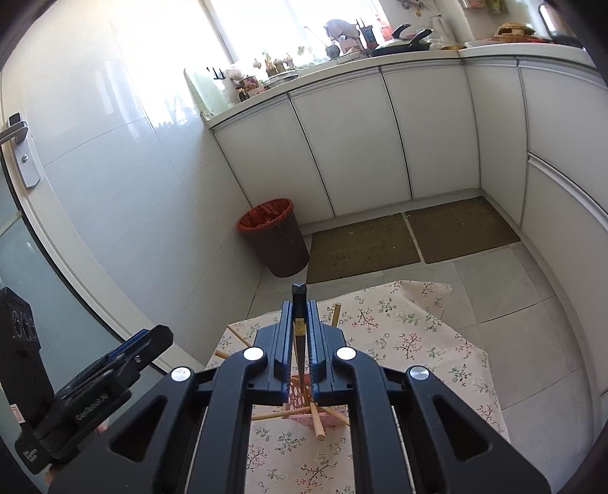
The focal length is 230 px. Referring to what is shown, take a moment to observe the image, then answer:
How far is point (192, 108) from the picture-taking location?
2.756 ft

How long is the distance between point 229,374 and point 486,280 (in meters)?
0.92

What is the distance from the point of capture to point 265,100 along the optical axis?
0.85m

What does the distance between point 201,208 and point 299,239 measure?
451 mm

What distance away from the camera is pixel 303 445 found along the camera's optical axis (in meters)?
0.30

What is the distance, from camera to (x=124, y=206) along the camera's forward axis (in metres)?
0.52

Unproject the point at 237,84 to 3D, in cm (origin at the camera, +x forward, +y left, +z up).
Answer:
(123.9, 42.0, 111.7)

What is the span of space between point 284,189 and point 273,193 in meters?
0.07

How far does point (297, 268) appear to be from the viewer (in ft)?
3.62

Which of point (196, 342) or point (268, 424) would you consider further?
point (196, 342)

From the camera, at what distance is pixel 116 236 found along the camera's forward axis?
19.08 inches

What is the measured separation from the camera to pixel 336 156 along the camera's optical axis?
0.99 m

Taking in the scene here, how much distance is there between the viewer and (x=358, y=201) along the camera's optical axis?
44.23 inches

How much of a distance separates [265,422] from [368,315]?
0.30 meters

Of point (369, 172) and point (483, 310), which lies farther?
point (369, 172)

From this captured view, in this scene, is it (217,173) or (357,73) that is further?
(217,173)

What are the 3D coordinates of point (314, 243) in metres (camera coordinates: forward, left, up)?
(1.231, -0.074, 0.039)

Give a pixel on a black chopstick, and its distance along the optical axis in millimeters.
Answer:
(299, 304), 111 millimeters
